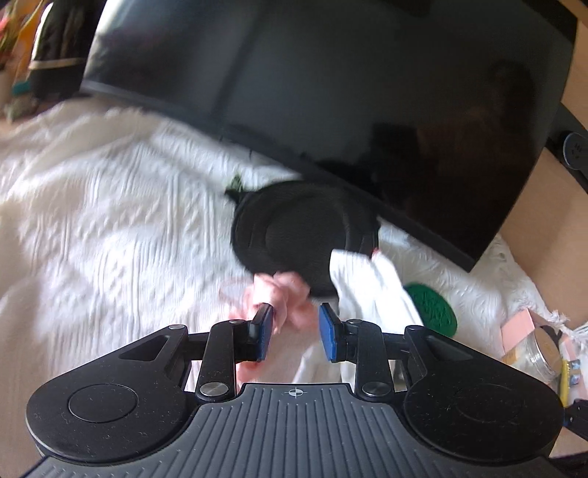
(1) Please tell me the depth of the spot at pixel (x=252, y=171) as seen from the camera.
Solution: Around 0.296 meters.
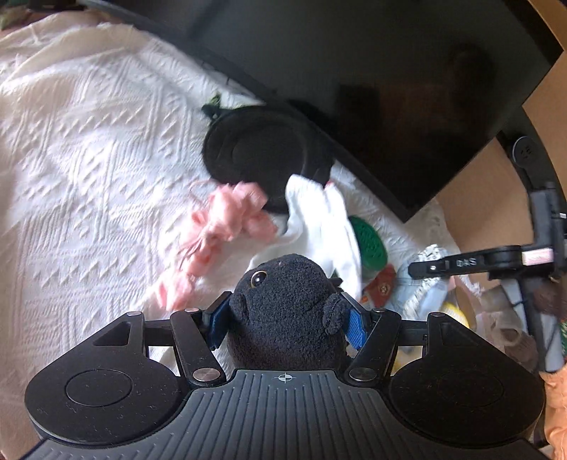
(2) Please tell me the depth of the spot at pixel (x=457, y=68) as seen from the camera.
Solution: Around 0.221 meters.
